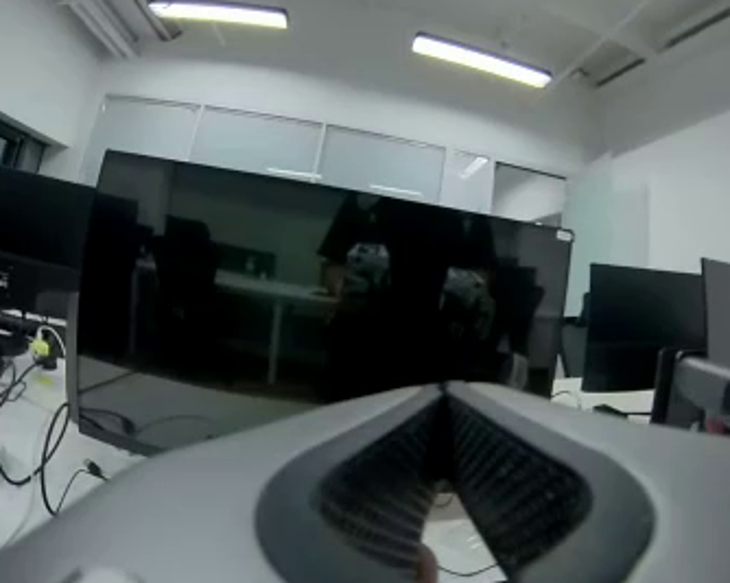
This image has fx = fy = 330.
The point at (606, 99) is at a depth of 2.6 m.
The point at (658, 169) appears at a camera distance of 2.0 m.
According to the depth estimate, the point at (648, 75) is 2.0 m from the camera.
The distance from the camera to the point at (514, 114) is 2.7 m.
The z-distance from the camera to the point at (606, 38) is 1.6 m.
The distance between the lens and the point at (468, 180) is 2.8 m.
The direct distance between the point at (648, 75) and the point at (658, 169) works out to 1.1 m.
